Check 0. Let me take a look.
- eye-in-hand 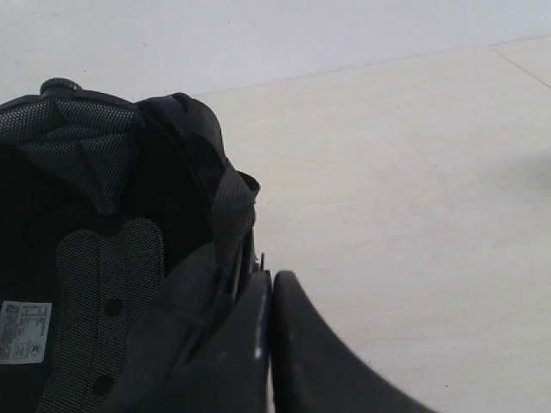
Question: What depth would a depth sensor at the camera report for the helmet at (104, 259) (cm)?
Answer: approximately 30.8 cm

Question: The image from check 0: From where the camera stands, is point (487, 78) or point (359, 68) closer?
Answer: point (487, 78)

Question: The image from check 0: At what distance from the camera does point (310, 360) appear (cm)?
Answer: approximately 7.4 cm

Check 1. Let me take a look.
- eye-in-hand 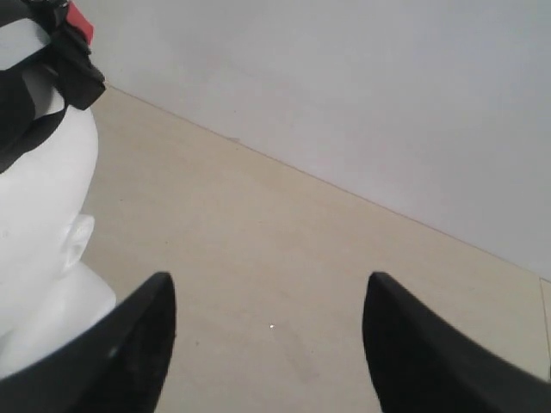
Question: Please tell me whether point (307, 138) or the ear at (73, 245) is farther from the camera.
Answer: point (307, 138)

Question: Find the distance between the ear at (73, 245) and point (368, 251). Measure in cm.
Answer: approximately 50.1 cm

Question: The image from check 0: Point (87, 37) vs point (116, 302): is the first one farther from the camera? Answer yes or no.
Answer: yes

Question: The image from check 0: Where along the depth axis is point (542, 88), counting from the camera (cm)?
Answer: approximately 51.3 cm

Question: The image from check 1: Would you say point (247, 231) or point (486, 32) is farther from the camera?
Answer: point (247, 231)

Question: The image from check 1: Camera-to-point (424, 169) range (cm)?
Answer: approximately 67.4 cm

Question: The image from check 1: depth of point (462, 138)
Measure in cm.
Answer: approximately 61.1 cm

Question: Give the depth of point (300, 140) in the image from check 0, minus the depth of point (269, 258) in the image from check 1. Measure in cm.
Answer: -13.6 cm

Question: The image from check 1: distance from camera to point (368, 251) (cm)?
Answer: approximately 69.9 cm

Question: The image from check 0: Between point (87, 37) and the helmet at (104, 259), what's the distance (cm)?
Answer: approximately 42.8 cm

